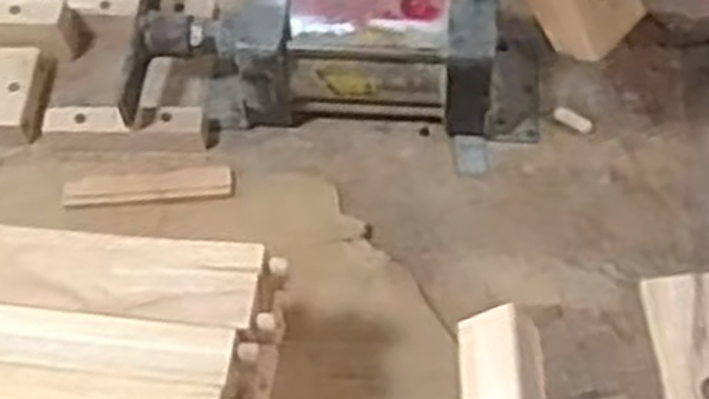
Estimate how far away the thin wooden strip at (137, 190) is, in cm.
82.9
